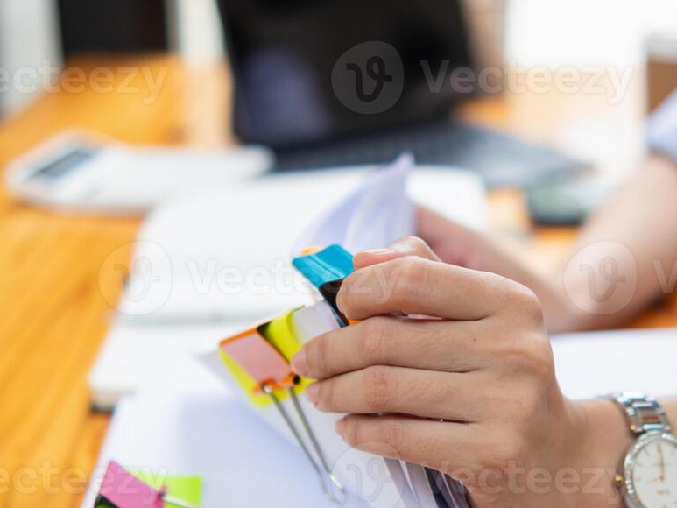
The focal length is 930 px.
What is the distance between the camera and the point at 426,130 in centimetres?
122

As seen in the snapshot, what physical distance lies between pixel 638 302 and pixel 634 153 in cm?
40

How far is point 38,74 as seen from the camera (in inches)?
110

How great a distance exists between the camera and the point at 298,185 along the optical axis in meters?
0.91

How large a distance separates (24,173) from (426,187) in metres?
0.45

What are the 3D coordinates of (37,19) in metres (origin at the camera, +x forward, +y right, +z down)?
(3.70, -1.13, -0.88)

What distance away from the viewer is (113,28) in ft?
5.80

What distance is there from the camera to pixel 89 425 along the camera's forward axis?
0.65 meters

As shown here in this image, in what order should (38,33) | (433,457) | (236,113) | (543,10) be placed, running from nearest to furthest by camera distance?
(433,457) → (236,113) → (38,33) → (543,10)

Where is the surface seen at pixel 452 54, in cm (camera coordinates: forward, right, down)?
(124, 15, -26)

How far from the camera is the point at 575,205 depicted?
0.97m

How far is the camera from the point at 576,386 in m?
0.59

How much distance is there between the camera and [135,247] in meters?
0.89

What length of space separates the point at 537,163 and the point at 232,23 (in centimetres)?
40

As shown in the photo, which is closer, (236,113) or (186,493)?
(186,493)

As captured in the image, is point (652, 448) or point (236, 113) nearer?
point (652, 448)

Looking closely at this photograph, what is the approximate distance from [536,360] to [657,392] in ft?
0.63

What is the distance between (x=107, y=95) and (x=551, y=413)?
1090mm

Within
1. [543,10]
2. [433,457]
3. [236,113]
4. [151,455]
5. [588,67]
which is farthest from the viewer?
[543,10]

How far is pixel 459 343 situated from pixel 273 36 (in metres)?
0.79

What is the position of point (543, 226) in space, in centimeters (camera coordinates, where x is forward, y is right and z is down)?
(96, 21, -3)

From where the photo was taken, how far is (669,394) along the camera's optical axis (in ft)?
1.84
